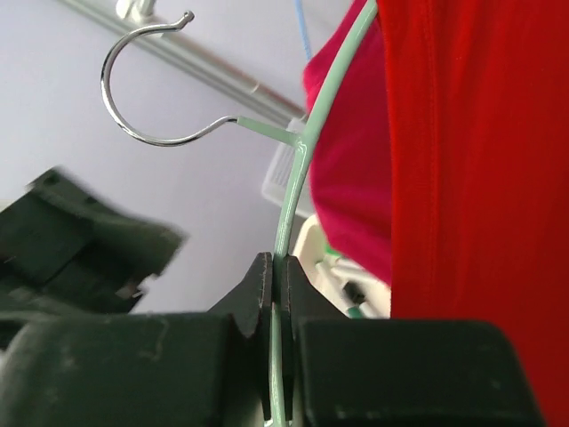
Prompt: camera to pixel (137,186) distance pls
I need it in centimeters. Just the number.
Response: 87

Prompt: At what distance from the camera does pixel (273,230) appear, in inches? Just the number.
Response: 42

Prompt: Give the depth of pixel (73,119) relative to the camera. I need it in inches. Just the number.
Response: 31

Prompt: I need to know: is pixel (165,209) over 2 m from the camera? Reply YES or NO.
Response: NO

